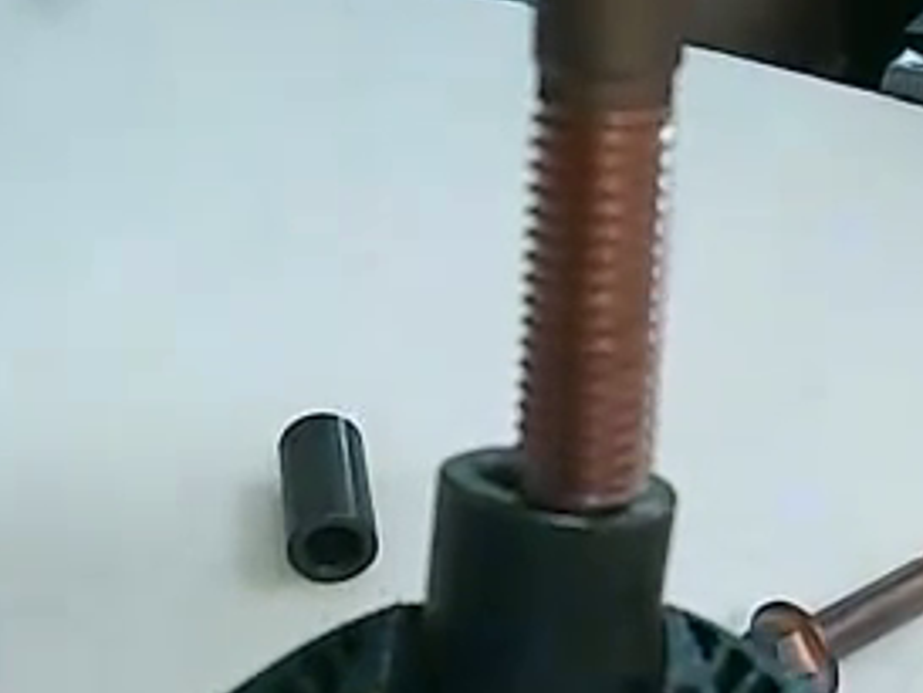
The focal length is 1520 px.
<question>Quick one: is the loose black sleeve at (x=329, y=498) under 2 inches wide? Yes or no?</question>
<answer>Yes.</answer>
<question>Using depth, how far is the loose black sleeve at (x=329, y=498) from the loose copper bolt at (x=907, y=593), in inches?</question>
<answer>4.6</answer>
